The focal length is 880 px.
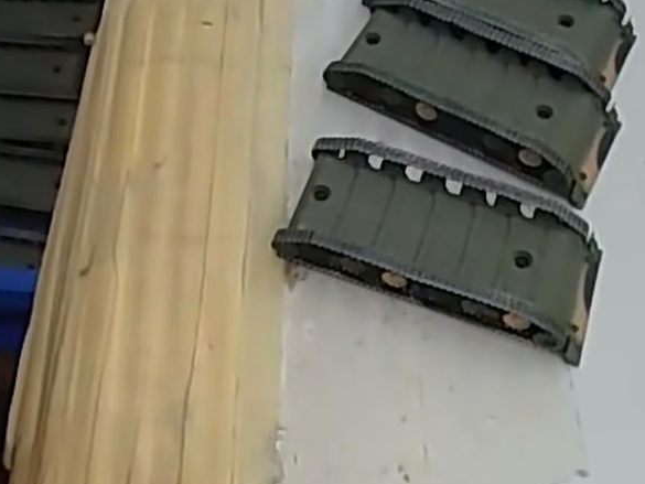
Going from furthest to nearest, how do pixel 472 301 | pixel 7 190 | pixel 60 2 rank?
1. pixel 60 2
2. pixel 7 190
3. pixel 472 301

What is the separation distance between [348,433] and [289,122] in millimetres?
111

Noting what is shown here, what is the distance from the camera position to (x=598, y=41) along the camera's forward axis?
0.329 meters

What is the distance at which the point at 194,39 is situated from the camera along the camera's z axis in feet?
1.027

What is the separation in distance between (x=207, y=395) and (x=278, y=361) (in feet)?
0.081

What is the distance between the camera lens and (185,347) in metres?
0.258

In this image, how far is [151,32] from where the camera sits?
0.318 metres

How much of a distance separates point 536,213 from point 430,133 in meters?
0.049

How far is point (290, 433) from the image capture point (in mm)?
258

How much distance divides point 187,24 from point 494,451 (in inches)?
7.07

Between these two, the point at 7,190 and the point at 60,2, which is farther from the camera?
the point at 60,2

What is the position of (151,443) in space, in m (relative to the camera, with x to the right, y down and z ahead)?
(-0.047, 0.055, 0.244)

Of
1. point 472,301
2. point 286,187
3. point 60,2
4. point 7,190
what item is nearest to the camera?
point 472,301

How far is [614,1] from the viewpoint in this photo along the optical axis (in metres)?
0.337

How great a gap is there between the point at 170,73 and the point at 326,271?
0.300 ft

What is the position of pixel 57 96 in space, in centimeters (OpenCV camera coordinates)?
(-17.7, -9.7, 57.8)

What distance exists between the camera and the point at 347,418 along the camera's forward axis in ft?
0.861

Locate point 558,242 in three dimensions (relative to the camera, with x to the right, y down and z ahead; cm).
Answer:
(7.4, 0.0, 28.4)

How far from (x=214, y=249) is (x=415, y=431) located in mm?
82

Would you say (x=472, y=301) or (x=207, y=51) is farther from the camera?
(x=207, y=51)

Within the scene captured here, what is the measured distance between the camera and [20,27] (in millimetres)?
605

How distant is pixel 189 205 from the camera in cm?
28.5

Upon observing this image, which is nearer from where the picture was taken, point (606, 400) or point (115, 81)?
point (606, 400)
